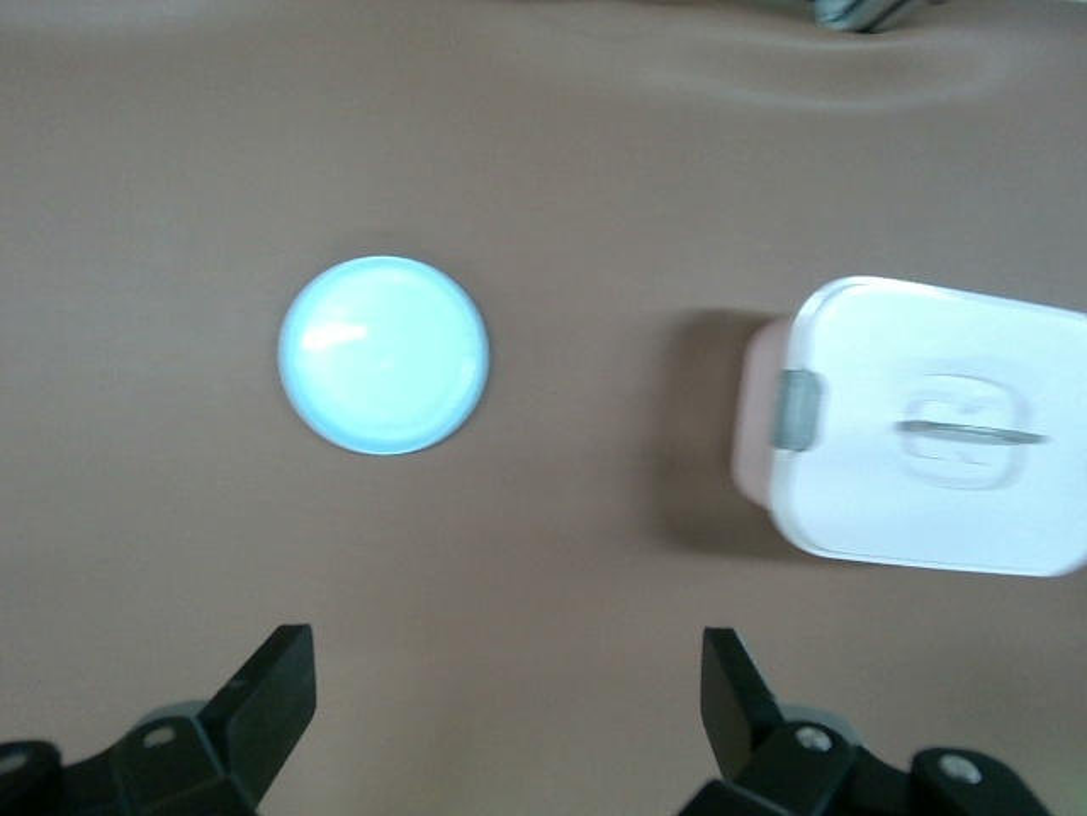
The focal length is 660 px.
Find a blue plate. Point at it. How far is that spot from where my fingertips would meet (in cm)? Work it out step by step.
Where the fingertips would meet: pixel (507, 664), depth ≈ 16.4 cm
Blue plate: pixel (382, 339), depth ≈ 63.0 cm
Ahead = object depth − fingertip depth = 63.0 − 16.4 = 46.6 cm
Right of the fingertips ≈ -14.9 cm
Down from the fingertips ≈ -13.5 cm
Straight-line distance = √(ahead² + right² + down²) = √(46.6² + (-14.9)² + (-13.5)²) = 50.8 cm
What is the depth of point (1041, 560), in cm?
58.3
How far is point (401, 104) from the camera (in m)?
0.627
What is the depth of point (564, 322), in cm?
66.1
